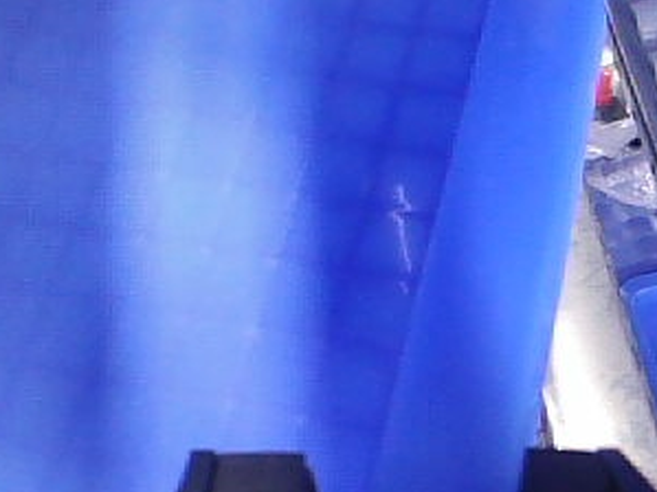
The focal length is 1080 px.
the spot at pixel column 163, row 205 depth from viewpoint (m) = 0.327
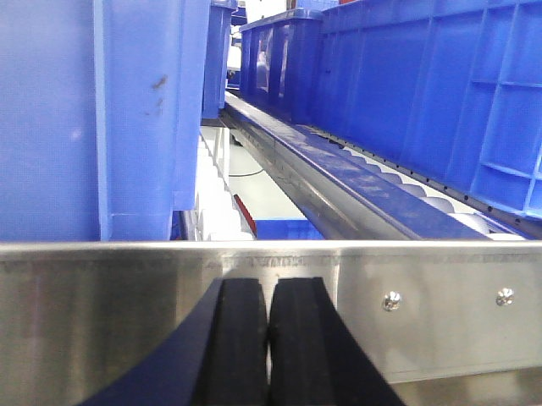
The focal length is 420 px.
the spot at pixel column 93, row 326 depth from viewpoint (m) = 0.165
